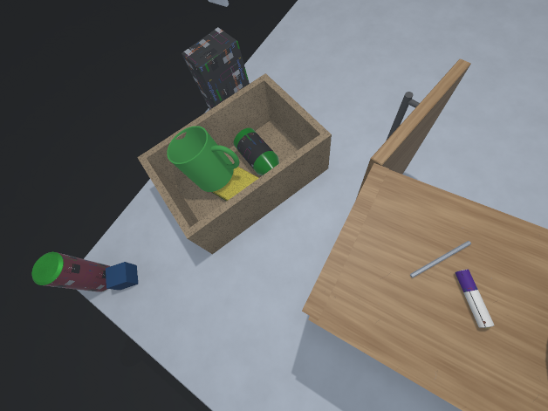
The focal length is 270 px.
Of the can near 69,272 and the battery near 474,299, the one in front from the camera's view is the battery.
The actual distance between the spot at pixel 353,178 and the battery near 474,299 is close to 14.8 inches.
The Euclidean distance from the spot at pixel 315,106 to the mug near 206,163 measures 12.5 inches.
